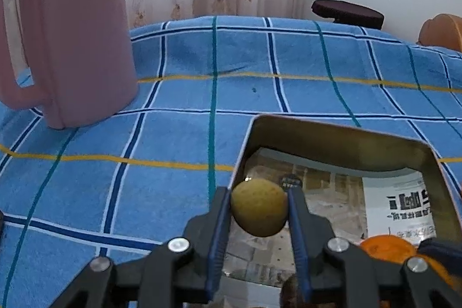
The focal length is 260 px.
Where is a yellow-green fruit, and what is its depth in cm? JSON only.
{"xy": [259, 207], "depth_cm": 10.6}
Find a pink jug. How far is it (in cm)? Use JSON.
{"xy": [64, 23], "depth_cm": 18.5}
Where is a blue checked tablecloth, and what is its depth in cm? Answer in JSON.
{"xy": [180, 74], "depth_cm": 33.5}
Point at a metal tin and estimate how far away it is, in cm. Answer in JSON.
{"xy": [441, 197], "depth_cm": 15.3}
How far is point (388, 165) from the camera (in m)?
0.21
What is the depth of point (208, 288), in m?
0.07
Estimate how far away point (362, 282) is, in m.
0.06
